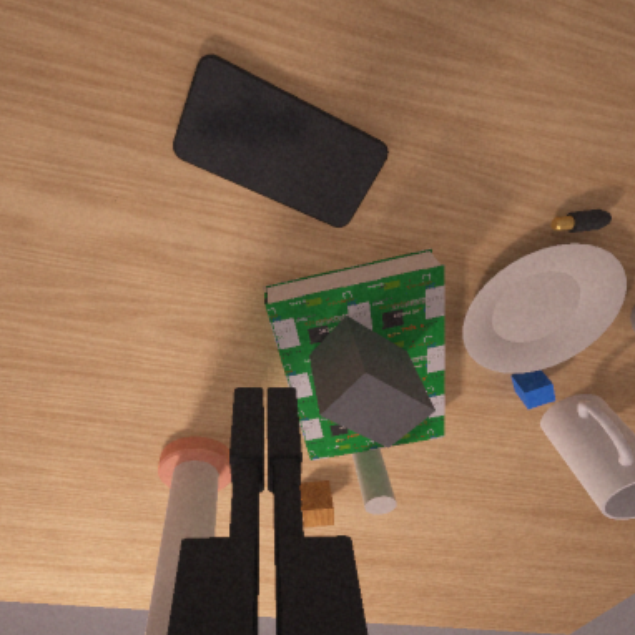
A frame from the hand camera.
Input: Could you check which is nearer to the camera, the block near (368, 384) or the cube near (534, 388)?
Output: The block is closer.
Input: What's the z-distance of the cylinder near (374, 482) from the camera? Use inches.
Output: The cylinder near (374, 482) sits about 17.6 inches away.
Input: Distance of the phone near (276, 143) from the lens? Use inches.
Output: Close to 11.9 inches.
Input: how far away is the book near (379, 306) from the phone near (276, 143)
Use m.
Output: About 0.156 meters.
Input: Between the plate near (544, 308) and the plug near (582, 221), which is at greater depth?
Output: The plate, it's more distant.
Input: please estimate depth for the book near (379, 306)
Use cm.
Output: 36.8 centimeters.
